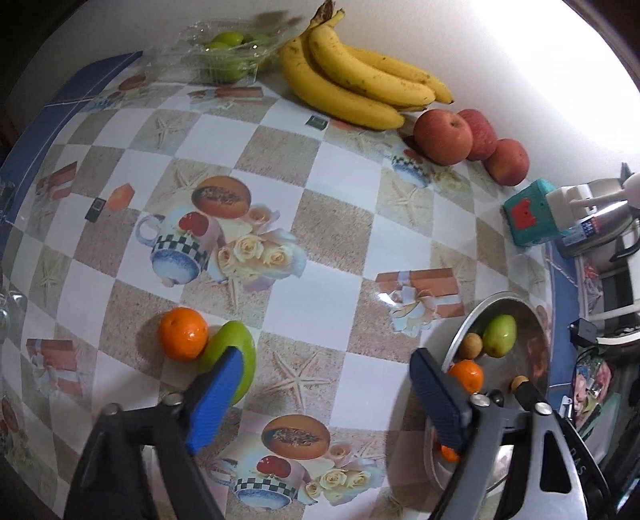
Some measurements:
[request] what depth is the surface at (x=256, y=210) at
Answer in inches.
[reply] ~7.4 in
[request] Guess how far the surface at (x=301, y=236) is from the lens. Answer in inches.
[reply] ~7.6 in
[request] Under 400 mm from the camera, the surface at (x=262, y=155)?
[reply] yes
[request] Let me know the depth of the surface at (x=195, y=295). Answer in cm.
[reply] ~16.3 cm
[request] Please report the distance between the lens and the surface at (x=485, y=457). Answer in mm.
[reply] ~43 mm
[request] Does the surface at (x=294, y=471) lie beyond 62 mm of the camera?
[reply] yes
